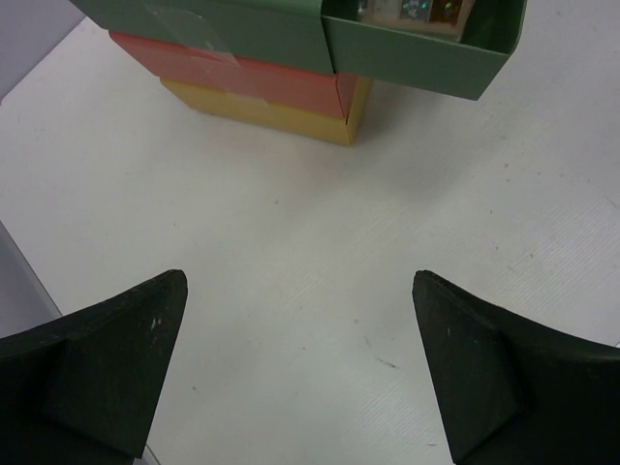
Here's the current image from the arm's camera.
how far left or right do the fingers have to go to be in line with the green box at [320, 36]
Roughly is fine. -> 1 cm right
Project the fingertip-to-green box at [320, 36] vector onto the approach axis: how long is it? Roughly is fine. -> 15 cm
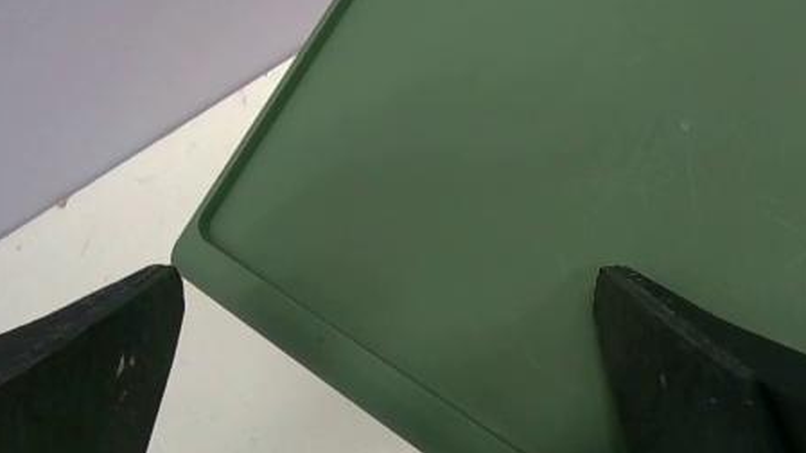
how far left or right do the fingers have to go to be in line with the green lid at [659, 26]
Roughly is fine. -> 6 cm right
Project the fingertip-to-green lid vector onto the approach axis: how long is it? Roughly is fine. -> 6 cm
